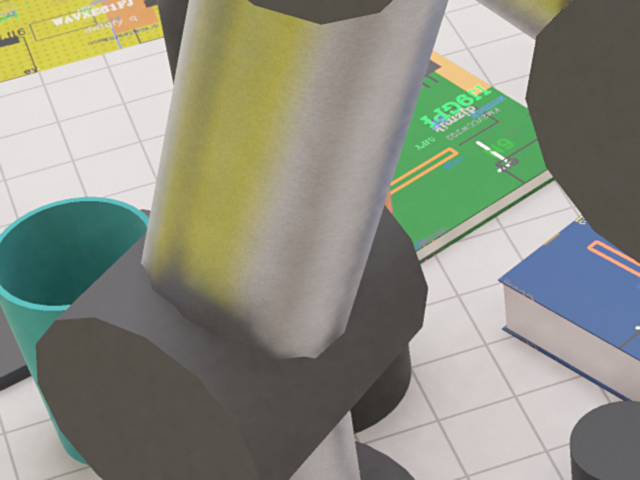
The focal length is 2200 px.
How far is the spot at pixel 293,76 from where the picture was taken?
69.2 cm
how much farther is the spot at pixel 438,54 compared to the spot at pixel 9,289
23.7 cm
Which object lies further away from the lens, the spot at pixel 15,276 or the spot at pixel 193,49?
The spot at pixel 15,276
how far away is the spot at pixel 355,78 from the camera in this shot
69.4 cm
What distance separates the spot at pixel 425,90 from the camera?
122.5 cm
